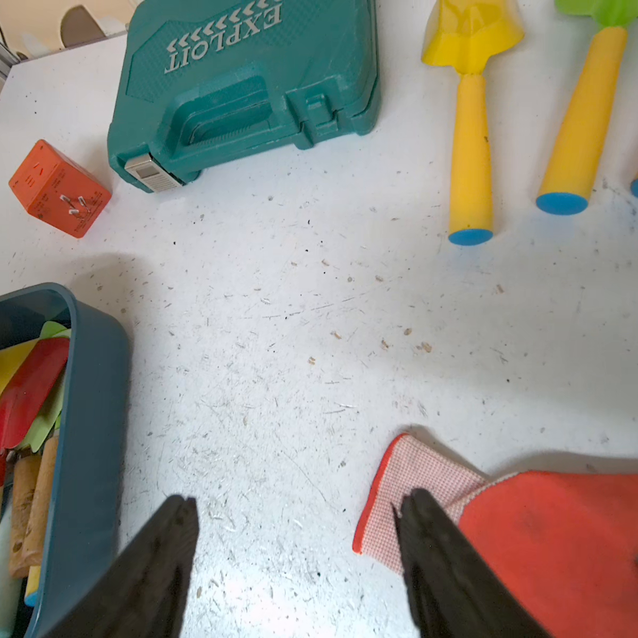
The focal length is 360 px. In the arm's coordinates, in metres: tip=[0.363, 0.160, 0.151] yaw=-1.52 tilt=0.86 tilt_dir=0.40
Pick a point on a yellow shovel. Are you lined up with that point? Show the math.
Yellow shovel: pixel (474, 30)
Spot straight below the gripper: (373, 476)
Gap right in the picture ≈ 0.090 m
Gap up in the picture ≈ 0.265 m
Picture right, in the arm's axes = (cos(yaw), sin(yaw)) = (cos(-1.52), sin(-1.52)) = (0.051, -0.999)
Picture up, in the arm's axes = (-sin(yaw), cos(yaw)) = (0.999, 0.051)
Move = gap right × picture right + gap up × picture up = 0.090 × (0.051, -0.999) + 0.265 × (0.999, 0.051) = (0.269, -0.076) m
Target = tip + move = (0.363, 0.160) + (0.269, -0.076) = (0.632, 0.084) m
Length of the move = √(0.269² + (-0.076)²) = 0.280 m
Lined up (within 0.02 m)? 0.280 ≥ 0.02, so no
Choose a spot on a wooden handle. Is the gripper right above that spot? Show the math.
Wooden handle: pixel (27, 466)
Spot straight below the gripper: (373, 476)
Gap right in the picture ≈ -0.267 m
Gap up in the picture ≈ -0.001 m
Picture right, in the arm's axes = (cos(yaw), sin(yaw)) = (cos(-1.52), sin(-1.52)) = (0.051, -0.999)
Picture up, in the arm's axes = (-sin(yaw), cos(yaw)) = (0.999, 0.051)
Move = gap right × picture right + gap up × picture up = -0.267 × (0.051, -0.999) + (-0.001) × (0.999, 0.051) = (-0.015, 0.267) m
Target = tip + move = (0.363, 0.160) + (-0.015, 0.267) = (0.348, 0.427) m
Length of the move = √((-0.015)² + 0.267²) = 0.267 m
Lined up (within 0.02 m)? 0.267 ≥ 0.02, so no
